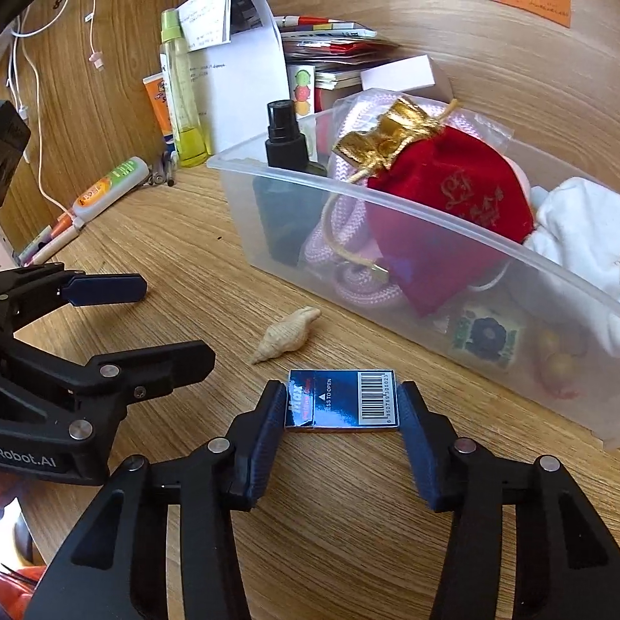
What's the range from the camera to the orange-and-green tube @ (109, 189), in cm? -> 24
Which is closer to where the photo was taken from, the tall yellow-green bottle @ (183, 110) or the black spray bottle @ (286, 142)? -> black spray bottle
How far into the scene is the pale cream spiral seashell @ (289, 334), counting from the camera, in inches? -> 5
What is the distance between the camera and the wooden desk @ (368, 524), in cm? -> 9
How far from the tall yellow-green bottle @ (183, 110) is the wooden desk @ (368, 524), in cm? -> 40
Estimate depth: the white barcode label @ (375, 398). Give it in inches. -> 5
